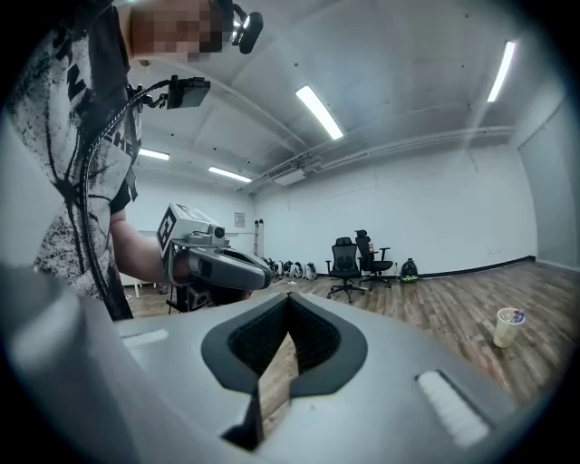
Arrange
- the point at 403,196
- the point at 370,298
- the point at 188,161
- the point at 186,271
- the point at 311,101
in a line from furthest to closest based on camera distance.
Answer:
the point at 188,161 → the point at 403,196 → the point at 370,298 → the point at 311,101 → the point at 186,271

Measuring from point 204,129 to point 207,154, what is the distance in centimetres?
84.3

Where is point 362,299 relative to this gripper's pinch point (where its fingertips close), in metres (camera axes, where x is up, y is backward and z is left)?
(-1.151, -1.832, -1.213)

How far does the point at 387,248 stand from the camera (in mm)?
2460

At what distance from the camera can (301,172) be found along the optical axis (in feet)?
11.842

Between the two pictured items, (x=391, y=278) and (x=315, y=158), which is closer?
(x=391, y=278)

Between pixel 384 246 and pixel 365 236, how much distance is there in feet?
1.633

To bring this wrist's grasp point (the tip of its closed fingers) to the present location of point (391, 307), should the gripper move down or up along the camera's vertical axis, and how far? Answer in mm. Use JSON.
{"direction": "down", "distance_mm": 1089}

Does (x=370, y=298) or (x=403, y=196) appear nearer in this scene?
(x=370, y=298)

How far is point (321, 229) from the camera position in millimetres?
3686

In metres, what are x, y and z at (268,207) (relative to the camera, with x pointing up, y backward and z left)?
(0.686, -5.062, 0.775)

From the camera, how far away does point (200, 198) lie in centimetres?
396.4

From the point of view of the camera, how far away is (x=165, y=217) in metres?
0.176

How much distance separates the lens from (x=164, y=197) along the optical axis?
3.102m

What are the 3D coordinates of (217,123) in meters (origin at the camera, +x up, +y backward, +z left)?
(2.162, -2.290, 1.523)

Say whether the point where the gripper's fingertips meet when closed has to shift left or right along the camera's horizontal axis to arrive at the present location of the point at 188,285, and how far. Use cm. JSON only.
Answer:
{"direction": "left", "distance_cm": 14.1}

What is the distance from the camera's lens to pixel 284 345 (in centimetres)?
114.6

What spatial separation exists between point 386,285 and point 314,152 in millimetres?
3424

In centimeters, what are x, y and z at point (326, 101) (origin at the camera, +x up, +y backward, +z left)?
(234.6, -201.1, -70.3)

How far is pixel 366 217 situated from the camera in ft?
9.707

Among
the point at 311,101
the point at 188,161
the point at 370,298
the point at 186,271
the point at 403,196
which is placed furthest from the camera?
the point at 188,161

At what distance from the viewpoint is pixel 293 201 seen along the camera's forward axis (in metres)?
4.365

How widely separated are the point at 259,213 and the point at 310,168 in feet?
9.286

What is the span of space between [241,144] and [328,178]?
8.117 ft

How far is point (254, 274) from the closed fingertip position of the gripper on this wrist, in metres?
0.056

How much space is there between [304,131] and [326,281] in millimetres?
3642

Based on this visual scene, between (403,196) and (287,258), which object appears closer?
(403,196)
